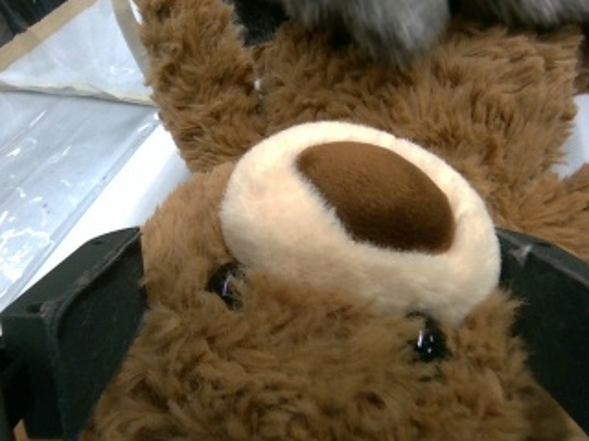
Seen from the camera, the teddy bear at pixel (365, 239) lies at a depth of 8.5 cm.
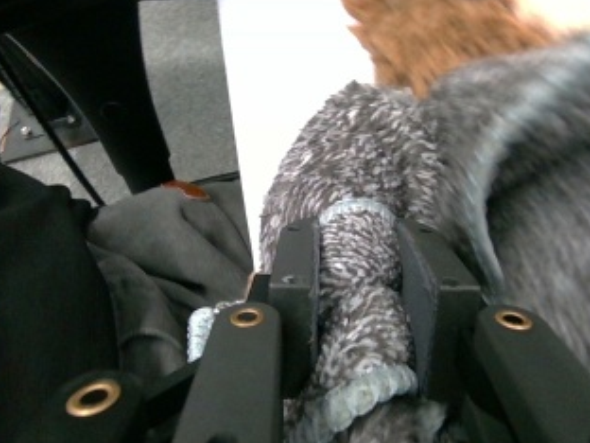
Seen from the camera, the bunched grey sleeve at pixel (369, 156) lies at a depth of 12.8 cm.
